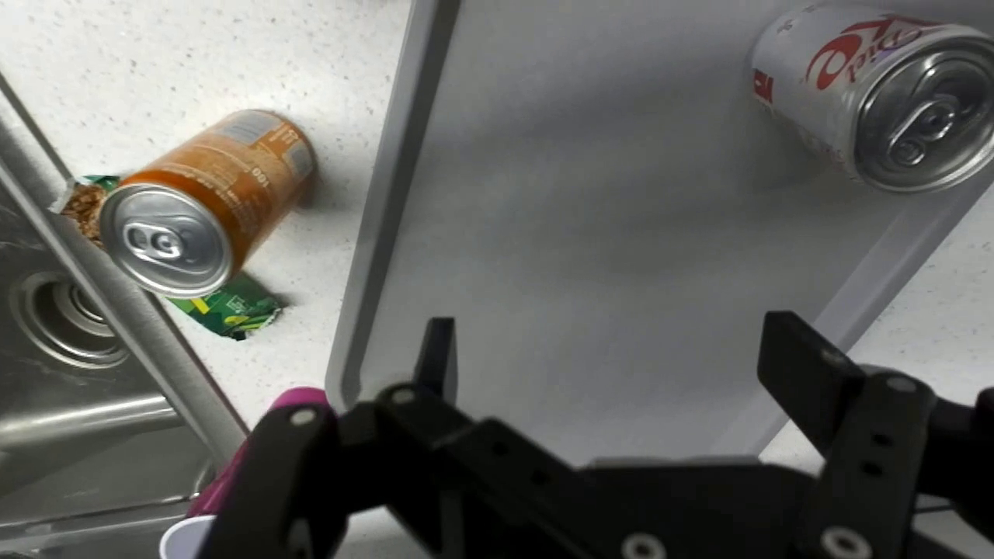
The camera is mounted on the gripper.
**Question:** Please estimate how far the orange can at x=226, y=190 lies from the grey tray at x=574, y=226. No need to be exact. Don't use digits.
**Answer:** One hundred eighty-six millimetres.

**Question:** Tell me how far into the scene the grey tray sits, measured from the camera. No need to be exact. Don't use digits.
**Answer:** Three hundred thirty-six millimetres.

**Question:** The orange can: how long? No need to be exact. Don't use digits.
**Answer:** One hundred nine millimetres.

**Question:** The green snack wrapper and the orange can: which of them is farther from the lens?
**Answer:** The green snack wrapper.

